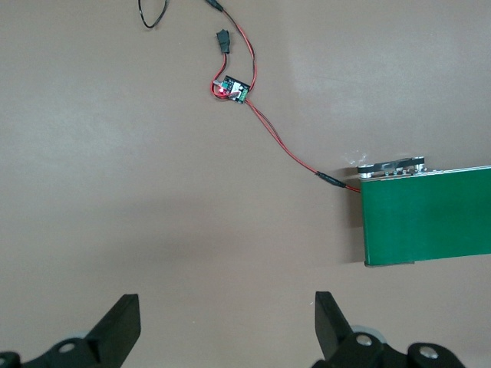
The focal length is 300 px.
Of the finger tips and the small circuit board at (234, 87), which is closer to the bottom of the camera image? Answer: the finger tips
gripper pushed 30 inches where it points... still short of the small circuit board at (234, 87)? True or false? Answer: false
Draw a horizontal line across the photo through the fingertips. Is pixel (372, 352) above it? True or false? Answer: false
